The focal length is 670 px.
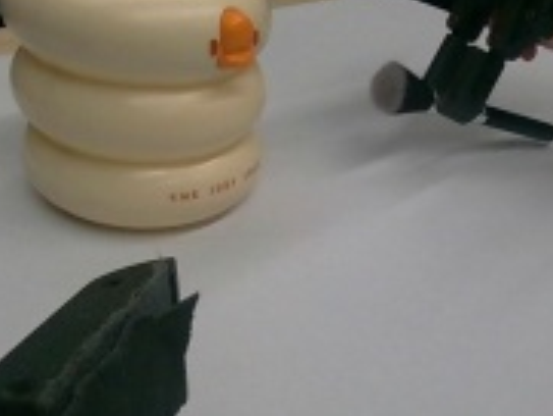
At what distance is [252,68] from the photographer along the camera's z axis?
11.43 inches

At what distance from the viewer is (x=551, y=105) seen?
48.2cm

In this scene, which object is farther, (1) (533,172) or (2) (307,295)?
(1) (533,172)

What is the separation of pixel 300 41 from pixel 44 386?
1.604 ft

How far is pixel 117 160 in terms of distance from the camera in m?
0.278

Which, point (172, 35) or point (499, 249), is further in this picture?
point (499, 249)

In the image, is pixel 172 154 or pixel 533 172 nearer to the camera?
pixel 172 154

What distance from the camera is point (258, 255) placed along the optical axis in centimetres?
29.3

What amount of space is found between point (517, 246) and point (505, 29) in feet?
0.366

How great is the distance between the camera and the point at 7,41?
525 millimetres

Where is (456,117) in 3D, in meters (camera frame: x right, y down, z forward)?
(0.099, -0.049, 0.356)

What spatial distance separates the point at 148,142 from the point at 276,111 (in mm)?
162

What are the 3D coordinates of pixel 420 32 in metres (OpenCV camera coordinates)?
(0.129, -0.156, 0.587)

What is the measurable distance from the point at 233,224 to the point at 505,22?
0.563 feet

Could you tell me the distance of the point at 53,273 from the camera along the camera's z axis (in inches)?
10.68

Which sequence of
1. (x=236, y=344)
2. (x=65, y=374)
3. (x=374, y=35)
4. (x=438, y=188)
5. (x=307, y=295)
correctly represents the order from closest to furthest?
(x=65, y=374), (x=236, y=344), (x=307, y=295), (x=438, y=188), (x=374, y=35)

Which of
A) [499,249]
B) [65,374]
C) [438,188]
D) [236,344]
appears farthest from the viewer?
[438,188]

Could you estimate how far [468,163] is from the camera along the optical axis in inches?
15.19

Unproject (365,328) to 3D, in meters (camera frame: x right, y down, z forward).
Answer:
(0.035, 0.048, 0.258)

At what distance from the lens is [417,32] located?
1.925 ft

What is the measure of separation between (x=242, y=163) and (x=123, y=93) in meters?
0.062

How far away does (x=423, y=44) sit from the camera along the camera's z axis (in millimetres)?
562

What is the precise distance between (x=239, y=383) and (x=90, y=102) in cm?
11.8
